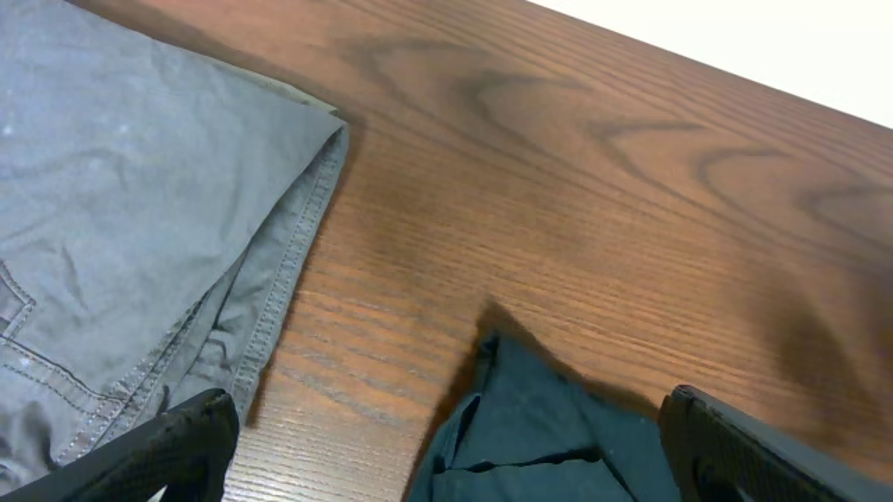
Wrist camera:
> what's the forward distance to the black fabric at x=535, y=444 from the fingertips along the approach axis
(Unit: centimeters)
Still 14.3 centimeters.
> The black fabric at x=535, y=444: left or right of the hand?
I'm going with right.
